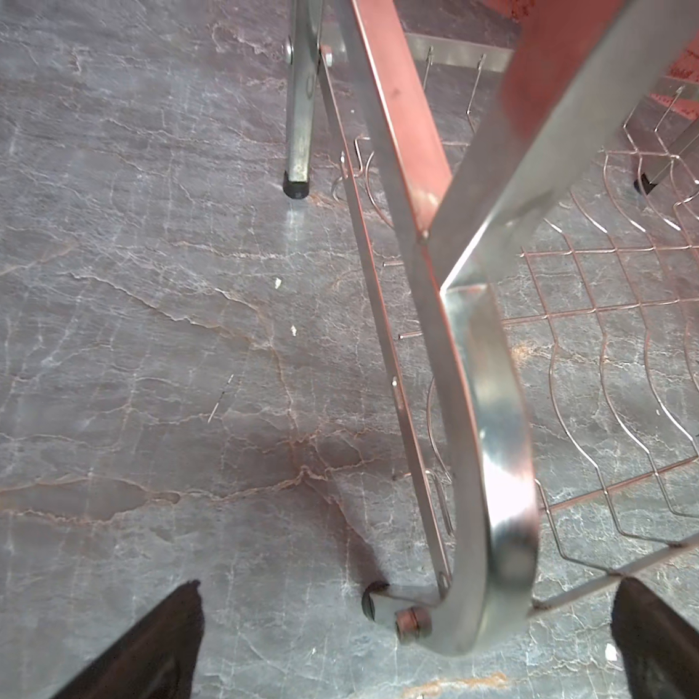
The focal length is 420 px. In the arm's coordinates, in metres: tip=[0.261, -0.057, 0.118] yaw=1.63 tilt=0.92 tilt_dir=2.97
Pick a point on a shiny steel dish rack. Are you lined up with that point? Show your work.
Shiny steel dish rack: at (487, 448)
Where the gripper would land if lowered vertically: (333, 588)
Error right in the picture ≈ 0.003 m
Error up in the picture ≈ 0.025 m
Picture right, in the arm's axes = (cos(yaw), sin(yaw)) = (cos(1.63), sin(1.63)) = (-0.059, 0.998)
Picture up, in the arm's axes = (-sin(yaw), cos(yaw)) = (-0.998, -0.059)
Move = error right * picture right + error up * picture up = 0.003 * (-0.059, 0.998) + 0.025 * (-0.998, -0.059) = (-0.025, 0.002) m
New position = tip + move = (0.261, -0.057) + (-0.025, 0.002) = (0.236, -0.055) m
Length of the move = sqrt((-0.025)^2 + 0.002^2) = 0.025 m
Lined up (within 0.02 m)? 0.025 >= 0.02, so no
